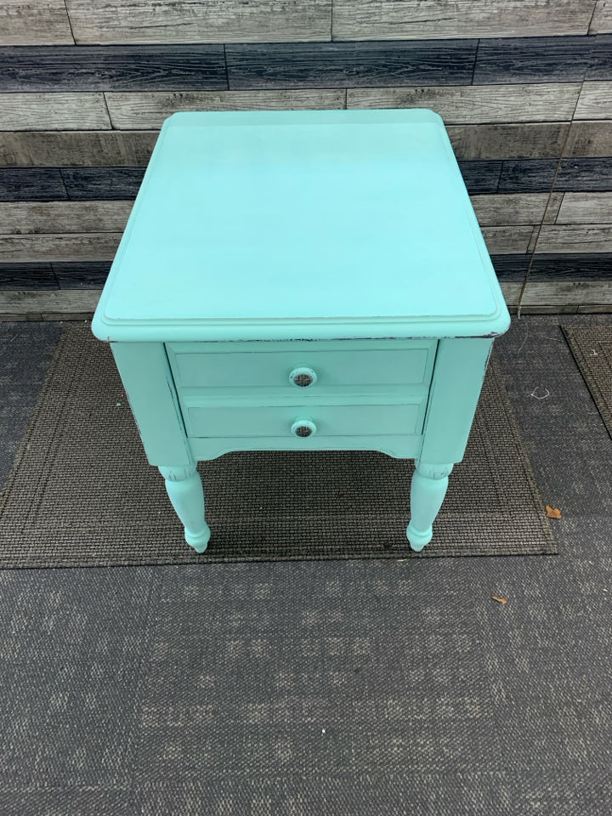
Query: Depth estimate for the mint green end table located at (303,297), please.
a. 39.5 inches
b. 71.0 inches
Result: a
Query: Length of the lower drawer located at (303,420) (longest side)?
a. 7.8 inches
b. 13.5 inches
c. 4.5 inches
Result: b
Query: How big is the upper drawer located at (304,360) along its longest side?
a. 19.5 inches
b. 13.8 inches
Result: b
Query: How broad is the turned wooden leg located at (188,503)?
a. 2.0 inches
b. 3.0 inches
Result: a
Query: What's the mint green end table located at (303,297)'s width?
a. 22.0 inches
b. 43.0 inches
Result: a
